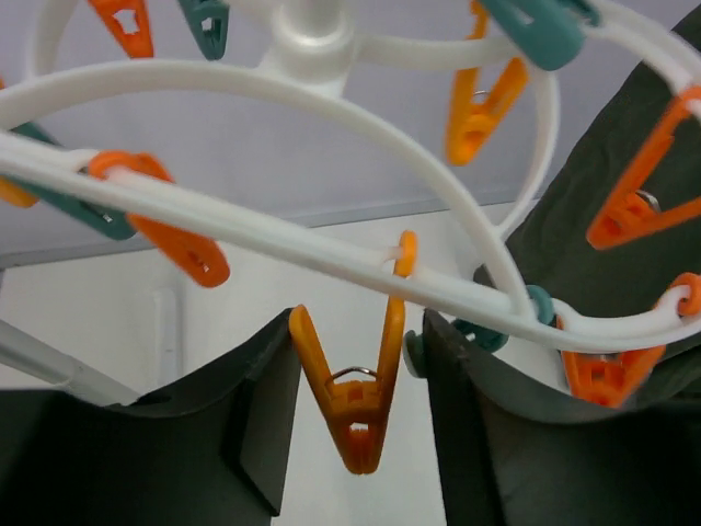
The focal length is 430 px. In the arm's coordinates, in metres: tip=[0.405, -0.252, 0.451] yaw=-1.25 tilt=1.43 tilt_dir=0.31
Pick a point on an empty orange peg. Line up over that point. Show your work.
Empty orange peg: at (353, 397)
Going straight down, the gripper lands at: (354, 469)
Offset right in the picture: about -0.002 m
Offset up in the picture: about -0.027 m (measured in the arm's xy plane; from this camera angle, the point appears above the landing spot)
Picture right, in the arm's axes = (cos(yaw), sin(yaw)) = (cos(-1.25), sin(-1.25)) = (0.315, -0.949)
Picture up, in the arm's axes = (-sin(yaw), cos(yaw)) = (0.949, 0.315)
Move = offset right * picture right + offset up * picture up = -0.002 * (0.315, -0.949) + (-0.027) * (0.949, 0.315) = (-0.026, -0.007) m
Goal = tip + move = (0.405, -0.252) + (-0.026, -0.007) = (0.379, -0.259) m
Distance to move = sqrt((-0.026)^2 + (-0.007)^2) = 0.027 m
Lined up to begin with (within 0.02 m)? 0.027 >= 0.02, so no
